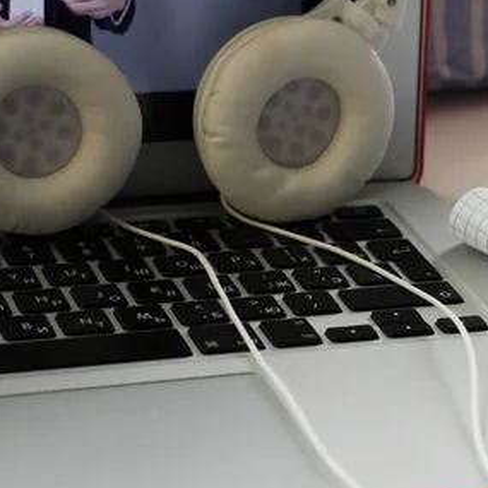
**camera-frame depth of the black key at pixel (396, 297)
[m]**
0.833 meters

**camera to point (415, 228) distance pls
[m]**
0.900 meters

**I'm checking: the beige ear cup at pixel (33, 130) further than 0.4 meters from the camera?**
yes

